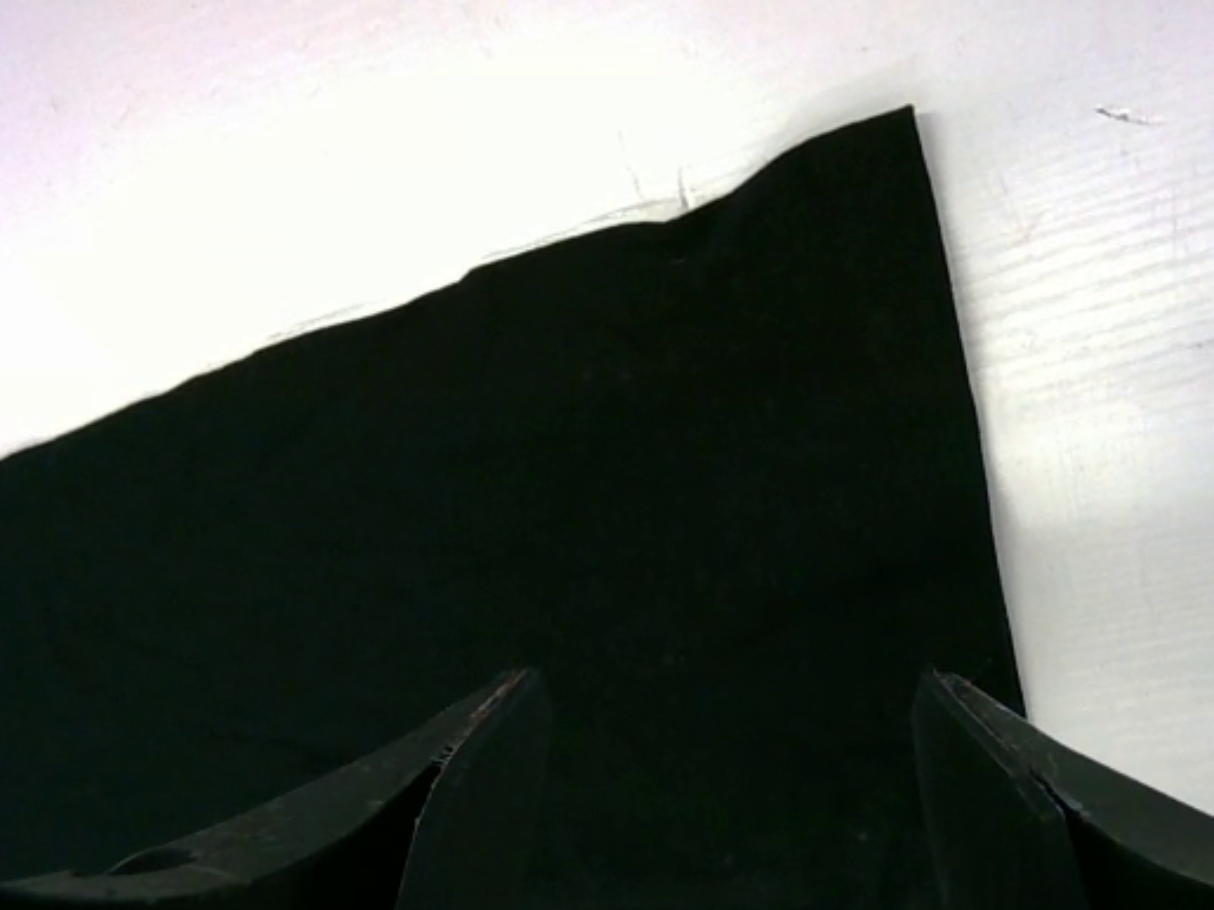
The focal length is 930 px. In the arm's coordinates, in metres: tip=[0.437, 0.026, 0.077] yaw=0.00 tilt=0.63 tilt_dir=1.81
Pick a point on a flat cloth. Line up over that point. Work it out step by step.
Flat cloth: pixel (571, 425)
Where the gripper would land: (782, 575)
Gap right in the image ≈ -0.050 m
Gap up in the image ≈ 0.035 m
Image right, in the arm's axes = (cos(yaw), sin(yaw)) = (cos(0.00), sin(0.00)) = (1.000, 0.000)
Image up, in the arm's axes = (-sin(yaw), cos(yaw)) = (0.000, 1.000)
Move = gap right × image right + gap up × image up = -0.050 × (1.000, 0.000) + 0.035 × (0.000, 1.000) = (-0.050, 0.035) m
New position = tip + move = (0.437, 0.026) + (-0.050, 0.035) = (0.387, 0.061) m
Length of the move = √((-0.050)² + 0.035²) = 0.061 m
Already lined up (within 0.02 m)? 0.061 ≥ 0.02, so no
